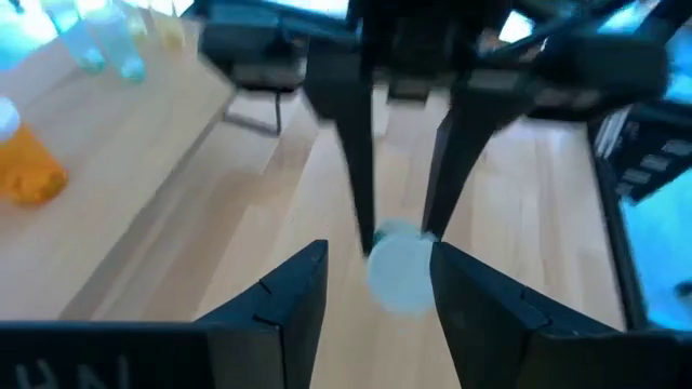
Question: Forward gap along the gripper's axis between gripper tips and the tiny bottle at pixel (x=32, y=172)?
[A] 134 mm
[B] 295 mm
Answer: A

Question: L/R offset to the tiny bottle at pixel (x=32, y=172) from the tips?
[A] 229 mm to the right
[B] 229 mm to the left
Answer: B

